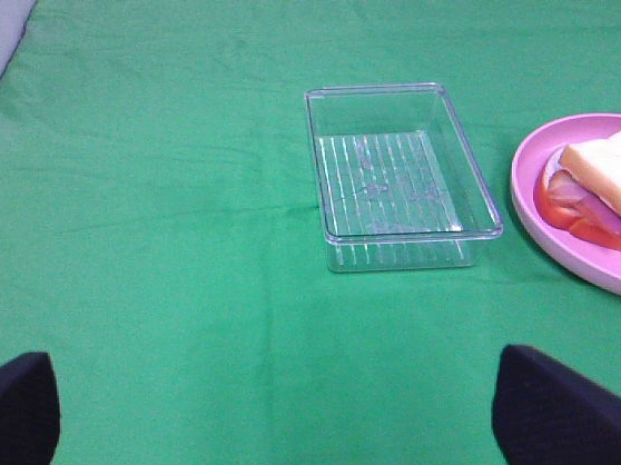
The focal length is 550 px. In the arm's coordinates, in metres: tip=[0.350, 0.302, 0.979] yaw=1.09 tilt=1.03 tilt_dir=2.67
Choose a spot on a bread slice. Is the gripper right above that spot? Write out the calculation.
Bread slice: at (600, 164)
Going straight down, the gripper lands: below the image
Gap right in the image ≈ 0.254 m
Gap up in the image ≈ 0.265 m
Image right, in the arm's axes = (cos(yaw), sin(yaw)) = (cos(1.09), sin(1.09)) = (0.462, 0.887)
Image up, in the arm's axes = (-sin(yaw), cos(yaw)) = (-0.887, 0.462)
Move = gap right × image right + gap up × image up = 0.254 × (0.462, 0.887) + 0.265 × (-0.887, 0.462) = (-0.118, 0.348) m
New position = tip + move = (0.350, 0.302) + (-0.118, 0.348) = (0.232, 0.650) m
Distance to move = √((-0.118)² + 0.348²) = 0.367 m
Lined up (within 0.02 m)? 0.367 ≥ 0.02, so no
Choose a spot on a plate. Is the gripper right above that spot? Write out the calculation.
Plate: at (607, 267)
Going straight down, the gripper lands: below the image
Gap right in the image ≈ 0.264 m
Gap up in the image ≈ 0.205 m
Image right, in the arm's axes = (cos(yaw), sin(yaw)) = (cos(1.09), sin(1.09)) = (0.462, 0.887)
Image up, in the arm's axes = (-sin(yaw), cos(yaw)) = (-0.887, 0.462)
Move = gap right × image right + gap up × image up = 0.264 × (0.462, 0.887) + 0.205 × (-0.887, 0.462) = (-0.060, 0.329) m
New position = tip + move = (0.350, 0.302) + (-0.060, 0.329) = (0.290, 0.631) m
Distance to move = √((-0.060)² + 0.329²) = 0.334 m
Lined up (within 0.02 m)? 0.334 ≥ 0.02, so no
